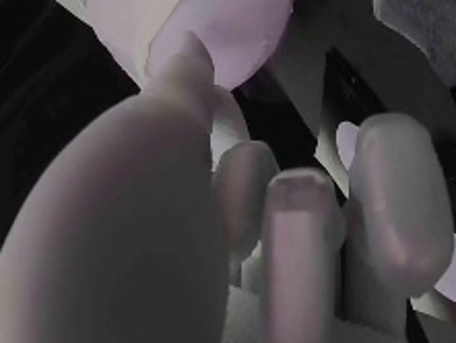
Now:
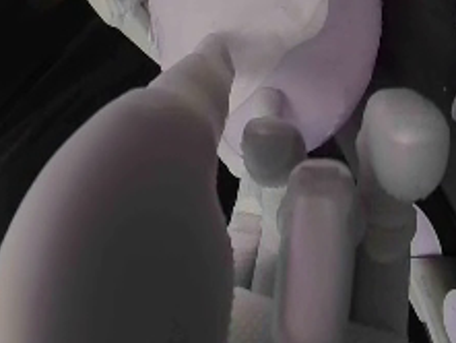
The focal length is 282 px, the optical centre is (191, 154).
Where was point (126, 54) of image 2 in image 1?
[79, 41]
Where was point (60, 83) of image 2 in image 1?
[13, 81]
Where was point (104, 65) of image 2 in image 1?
[59, 56]
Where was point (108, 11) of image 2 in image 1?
out of view
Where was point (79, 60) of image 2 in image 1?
[30, 55]
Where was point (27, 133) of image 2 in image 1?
out of view
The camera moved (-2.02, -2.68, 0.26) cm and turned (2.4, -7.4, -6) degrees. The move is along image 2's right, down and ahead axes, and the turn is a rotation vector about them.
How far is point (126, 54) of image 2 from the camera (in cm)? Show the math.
In image 1: (79, 41)
Lens distortion: too large to triangulate
Depth by eye: about 106.6 cm
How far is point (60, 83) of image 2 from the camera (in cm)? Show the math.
In image 1: (13, 81)
Lens distortion: too large to triangulate
Depth by eye: about 118.6 cm
